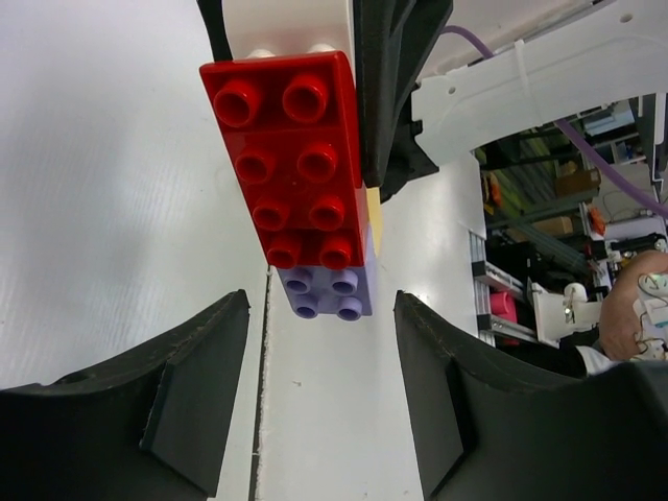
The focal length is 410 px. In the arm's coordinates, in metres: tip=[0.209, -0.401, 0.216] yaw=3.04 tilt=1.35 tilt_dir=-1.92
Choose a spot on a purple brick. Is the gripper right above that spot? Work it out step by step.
Purple brick: at (316, 289)
Spot straight below the gripper: (319, 301)
Gap right in the image ~ -0.013 m
Gap up in the image ~ 0.000 m
Image right, in the arm's axes = (cos(yaw), sin(yaw)) = (cos(3.04), sin(3.04)) = (-0.995, 0.101)
Image up, in the arm's axes = (-sin(yaw), cos(yaw)) = (-0.101, -0.995)
Move = gap right * image right + gap up * image up = -0.013 * (-0.995, 0.101) + 0.000 * (-0.101, -0.995) = (0.013, -0.001) m
New position = tip + move = (0.209, -0.401) + (0.013, -0.001) = (0.222, -0.402) m
Length of the move = sqrt(0.013**2 + (-0.001)**2) = 0.013 m
Lined up (within 0.02 m)? 0.013 < 0.02, so yes
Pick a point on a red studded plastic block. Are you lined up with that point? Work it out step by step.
Red studded plastic block: at (286, 110)
Spot straight below the gripper: (319, 301)
Gap right in the image ~ -0.057 m
Gap up in the image ~ 0.023 m
Image right, in the arm's axes = (cos(yaw), sin(yaw)) = (cos(3.04), sin(3.04)) = (-0.995, 0.101)
Image up, in the arm's axes = (-sin(yaw), cos(yaw)) = (-0.101, -0.995)
Move = gap right * image right + gap up * image up = -0.057 * (-0.995, 0.101) + 0.023 * (-0.101, -0.995) = (0.054, -0.029) m
New position = tip + move = (0.209, -0.401) + (0.054, -0.029) = (0.263, -0.430) m
Length of the move = sqrt(0.054**2 + (-0.029)**2) = 0.061 m
Lined up (within 0.02 m)? 0.061 >= 0.02, so no
